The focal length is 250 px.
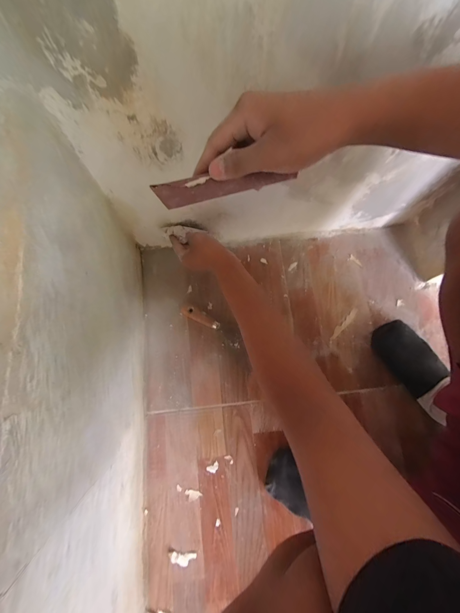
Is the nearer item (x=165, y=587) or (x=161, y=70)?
(x=161, y=70)

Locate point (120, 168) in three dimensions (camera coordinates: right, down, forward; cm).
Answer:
(-15.6, -19.6, 35.2)

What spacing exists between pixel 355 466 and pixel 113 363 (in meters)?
0.34

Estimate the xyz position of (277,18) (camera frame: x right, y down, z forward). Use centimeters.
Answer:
(4.0, -24.5, 21.1)

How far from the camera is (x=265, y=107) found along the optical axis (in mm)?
186

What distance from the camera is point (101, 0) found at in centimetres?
19.2

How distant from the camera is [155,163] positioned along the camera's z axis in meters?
0.35

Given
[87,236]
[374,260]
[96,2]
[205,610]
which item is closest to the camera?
[96,2]

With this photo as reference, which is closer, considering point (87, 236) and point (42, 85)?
point (42, 85)

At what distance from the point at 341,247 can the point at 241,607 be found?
60.1 centimetres

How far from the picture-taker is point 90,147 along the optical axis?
1.028 feet

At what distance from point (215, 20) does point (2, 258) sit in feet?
0.89

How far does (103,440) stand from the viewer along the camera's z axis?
324mm

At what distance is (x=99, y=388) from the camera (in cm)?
32.9

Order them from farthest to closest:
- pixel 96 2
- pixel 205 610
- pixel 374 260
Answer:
pixel 374 260, pixel 205 610, pixel 96 2

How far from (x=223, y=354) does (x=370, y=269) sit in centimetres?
38.9

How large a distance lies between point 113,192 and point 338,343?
0.51 meters

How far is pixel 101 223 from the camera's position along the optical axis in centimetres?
37.5

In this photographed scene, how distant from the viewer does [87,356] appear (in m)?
0.30

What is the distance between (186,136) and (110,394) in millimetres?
367

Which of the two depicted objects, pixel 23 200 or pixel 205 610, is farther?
pixel 205 610

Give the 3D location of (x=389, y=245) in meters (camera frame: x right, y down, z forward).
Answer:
(0.376, -0.143, 0.584)

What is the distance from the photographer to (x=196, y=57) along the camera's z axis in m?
0.23
